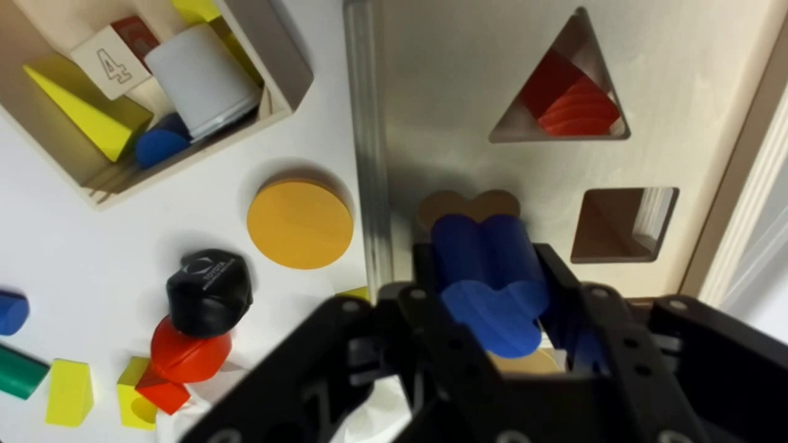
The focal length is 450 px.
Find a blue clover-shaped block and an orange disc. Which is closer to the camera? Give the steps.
Blue clover-shaped block: at (490, 275), depth ≈ 14.2 cm
Orange disc: at (299, 222), depth ≈ 30.2 cm
Compare the depths: 14.2 < 30.2
Closer to the camera: blue clover-shaped block
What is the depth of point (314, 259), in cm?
31.9
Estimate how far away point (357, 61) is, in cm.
12.8
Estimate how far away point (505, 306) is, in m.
0.139
